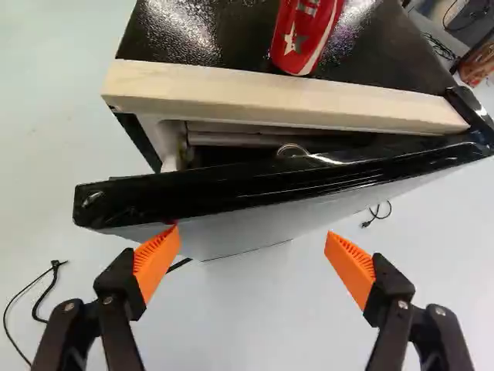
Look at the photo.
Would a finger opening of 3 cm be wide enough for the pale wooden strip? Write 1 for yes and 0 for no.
0

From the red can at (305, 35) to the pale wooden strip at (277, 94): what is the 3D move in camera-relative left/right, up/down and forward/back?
Left 2.4 cm / down 4.4 cm / forward 2.9 cm.

